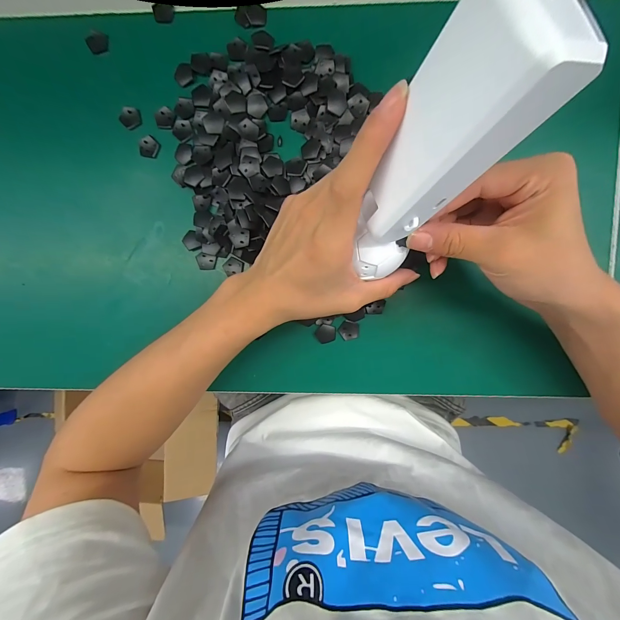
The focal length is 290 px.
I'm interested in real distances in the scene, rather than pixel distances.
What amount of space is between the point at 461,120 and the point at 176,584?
0.974 ft

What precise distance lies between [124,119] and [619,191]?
1.471 ft

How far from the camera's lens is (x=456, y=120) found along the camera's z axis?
10.7cm

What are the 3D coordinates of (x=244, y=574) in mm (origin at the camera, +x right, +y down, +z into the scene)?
(-43, 173, 193)

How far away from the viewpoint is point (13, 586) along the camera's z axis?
0.538 ft

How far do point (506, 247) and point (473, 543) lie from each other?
196 millimetres

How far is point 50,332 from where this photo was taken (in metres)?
0.316

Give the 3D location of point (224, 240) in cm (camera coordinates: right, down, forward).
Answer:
(-7.8, -6.4, 26.9)

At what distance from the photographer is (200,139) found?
0.267 m

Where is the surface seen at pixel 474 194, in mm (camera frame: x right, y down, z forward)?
(96, -68, 172)

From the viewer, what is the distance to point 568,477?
99.8cm

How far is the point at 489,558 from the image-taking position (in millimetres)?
190

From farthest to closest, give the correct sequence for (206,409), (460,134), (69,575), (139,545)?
(206,409)
(139,545)
(69,575)
(460,134)

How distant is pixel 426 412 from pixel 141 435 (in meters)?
0.366

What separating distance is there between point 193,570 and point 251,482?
0.331 feet

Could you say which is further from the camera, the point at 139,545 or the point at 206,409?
the point at 206,409

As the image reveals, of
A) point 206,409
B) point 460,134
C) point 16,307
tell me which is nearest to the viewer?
point 460,134

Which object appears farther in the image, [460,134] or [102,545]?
[102,545]

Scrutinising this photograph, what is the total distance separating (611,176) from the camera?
26.3cm

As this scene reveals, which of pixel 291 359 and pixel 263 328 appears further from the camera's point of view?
pixel 291 359

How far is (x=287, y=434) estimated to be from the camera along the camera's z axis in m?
0.408

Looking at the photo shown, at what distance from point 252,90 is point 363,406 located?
1.223ft

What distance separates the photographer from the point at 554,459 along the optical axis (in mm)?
1025
